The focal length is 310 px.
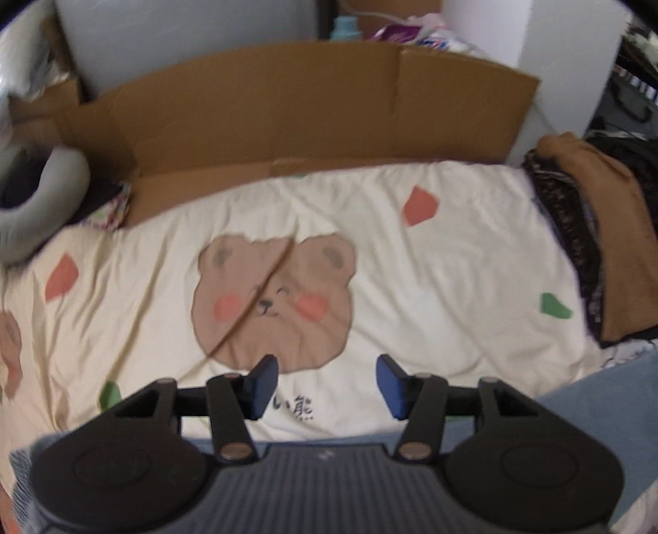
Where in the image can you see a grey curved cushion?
(44, 198)

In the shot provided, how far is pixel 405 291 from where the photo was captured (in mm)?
355

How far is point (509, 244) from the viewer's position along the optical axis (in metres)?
0.382

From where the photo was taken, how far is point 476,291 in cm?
35.2

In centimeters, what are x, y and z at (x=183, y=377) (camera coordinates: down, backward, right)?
(9.4, -31.1, -16.0)

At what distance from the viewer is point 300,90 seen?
1.274ft

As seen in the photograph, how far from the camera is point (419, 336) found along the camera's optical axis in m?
0.329

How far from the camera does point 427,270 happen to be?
36.7 cm

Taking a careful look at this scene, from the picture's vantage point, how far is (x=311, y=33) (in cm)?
35.6

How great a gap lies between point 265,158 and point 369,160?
185 mm

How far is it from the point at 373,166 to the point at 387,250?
177mm

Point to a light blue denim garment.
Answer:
[596, 415]

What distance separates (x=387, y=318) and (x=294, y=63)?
0.379 meters

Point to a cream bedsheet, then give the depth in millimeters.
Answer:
(452,262), 372 millimeters

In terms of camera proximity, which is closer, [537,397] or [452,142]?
[537,397]

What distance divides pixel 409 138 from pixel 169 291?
0.440 metres

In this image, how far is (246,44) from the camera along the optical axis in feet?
1.138

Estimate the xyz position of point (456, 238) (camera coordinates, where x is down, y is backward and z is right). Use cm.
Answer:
(-7.7, -39.1, 18.2)

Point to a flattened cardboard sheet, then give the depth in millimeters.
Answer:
[288, 110], 421 millimeters

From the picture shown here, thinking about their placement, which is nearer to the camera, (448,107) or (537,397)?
(537,397)
